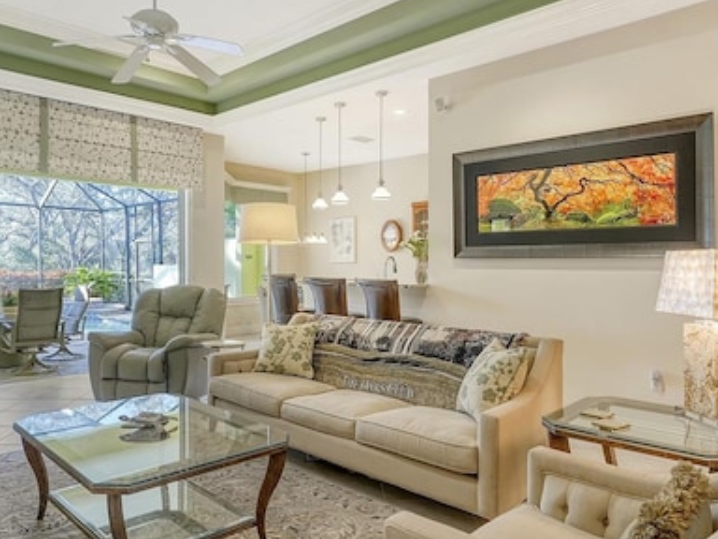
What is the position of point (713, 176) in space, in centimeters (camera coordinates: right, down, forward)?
(218, -57, 355)

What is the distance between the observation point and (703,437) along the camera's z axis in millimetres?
2297

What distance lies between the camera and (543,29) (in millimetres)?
3915

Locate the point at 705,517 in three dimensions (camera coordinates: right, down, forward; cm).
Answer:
(75, 54, 125)

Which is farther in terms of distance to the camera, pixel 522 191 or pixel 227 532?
pixel 522 191

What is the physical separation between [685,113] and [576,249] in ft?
3.57

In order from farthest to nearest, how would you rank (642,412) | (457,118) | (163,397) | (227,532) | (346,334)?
(457,118), (346,334), (163,397), (642,412), (227,532)

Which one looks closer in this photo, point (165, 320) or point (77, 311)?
point (165, 320)

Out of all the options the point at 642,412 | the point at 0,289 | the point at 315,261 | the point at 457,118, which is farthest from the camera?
the point at 315,261

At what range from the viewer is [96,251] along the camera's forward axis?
26.5ft

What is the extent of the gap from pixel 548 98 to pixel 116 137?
14.1ft

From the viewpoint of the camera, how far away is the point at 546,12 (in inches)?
151

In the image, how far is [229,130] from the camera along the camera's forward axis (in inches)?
262

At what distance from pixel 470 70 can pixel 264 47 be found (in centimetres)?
199

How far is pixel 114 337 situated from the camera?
15.0 feet

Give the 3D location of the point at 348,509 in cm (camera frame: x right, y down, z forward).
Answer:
(-6, 118, 272)

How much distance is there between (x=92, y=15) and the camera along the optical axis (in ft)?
14.7

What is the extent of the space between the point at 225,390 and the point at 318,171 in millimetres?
6397

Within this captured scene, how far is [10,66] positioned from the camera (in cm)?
476

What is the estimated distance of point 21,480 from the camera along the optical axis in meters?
2.97

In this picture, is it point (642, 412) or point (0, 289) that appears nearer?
point (642, 412)

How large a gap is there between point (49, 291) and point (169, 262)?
163 centimetres

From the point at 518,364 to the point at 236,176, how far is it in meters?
6.87
